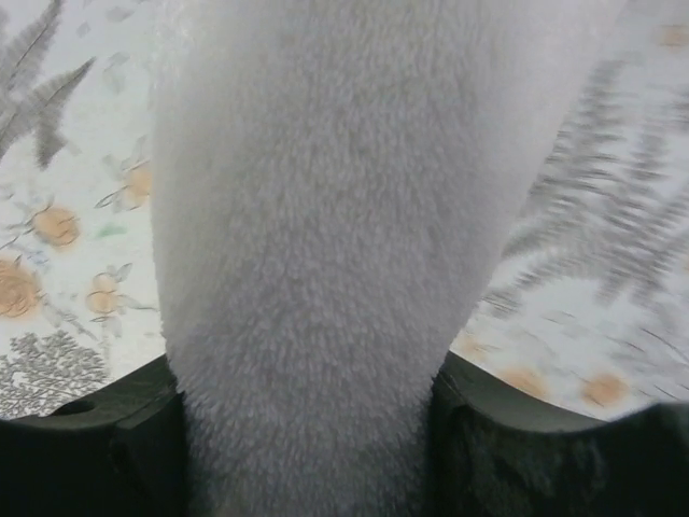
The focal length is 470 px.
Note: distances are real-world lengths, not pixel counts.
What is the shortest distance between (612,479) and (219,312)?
0.191 feet

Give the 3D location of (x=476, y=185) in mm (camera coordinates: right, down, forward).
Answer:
(22, -12, 78)

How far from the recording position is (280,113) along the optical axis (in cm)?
7.3

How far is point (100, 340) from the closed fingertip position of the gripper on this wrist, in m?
0.125

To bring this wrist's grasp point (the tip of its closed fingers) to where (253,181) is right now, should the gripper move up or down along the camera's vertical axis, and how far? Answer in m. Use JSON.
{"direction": "up", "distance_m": 0.031}

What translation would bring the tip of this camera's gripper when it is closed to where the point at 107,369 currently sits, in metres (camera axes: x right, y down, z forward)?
(-0.105, 0.035, 0.069)

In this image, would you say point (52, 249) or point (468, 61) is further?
point (52, 249)

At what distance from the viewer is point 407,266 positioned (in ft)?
0.258

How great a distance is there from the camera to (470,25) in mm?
73

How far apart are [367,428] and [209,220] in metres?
0.045

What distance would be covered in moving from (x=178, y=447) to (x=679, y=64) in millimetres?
246

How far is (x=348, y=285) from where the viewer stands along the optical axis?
77mm

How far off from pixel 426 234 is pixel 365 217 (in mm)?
11

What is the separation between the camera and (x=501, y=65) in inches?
2.94

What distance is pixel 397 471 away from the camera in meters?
0.087

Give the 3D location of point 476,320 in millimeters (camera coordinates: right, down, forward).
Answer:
(65, 31, 235)

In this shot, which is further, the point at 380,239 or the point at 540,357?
the point at 540,357

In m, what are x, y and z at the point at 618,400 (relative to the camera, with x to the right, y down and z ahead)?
(0.149, 0.077, 0.262)

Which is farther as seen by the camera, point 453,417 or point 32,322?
point 32,322

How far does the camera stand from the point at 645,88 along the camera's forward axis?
211mm

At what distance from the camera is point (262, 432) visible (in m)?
0.080

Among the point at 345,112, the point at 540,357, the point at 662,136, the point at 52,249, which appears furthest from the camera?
the point at 540,357

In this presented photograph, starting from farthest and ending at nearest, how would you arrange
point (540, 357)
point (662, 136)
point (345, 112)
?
point (540, 357) > point (662, 136) > point (345, 112)

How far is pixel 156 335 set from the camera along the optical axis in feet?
0.708

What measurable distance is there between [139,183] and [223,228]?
14.0cm

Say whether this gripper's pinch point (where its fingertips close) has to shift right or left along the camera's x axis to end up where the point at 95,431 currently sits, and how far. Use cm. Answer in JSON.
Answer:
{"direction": "left", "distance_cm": 1.7}
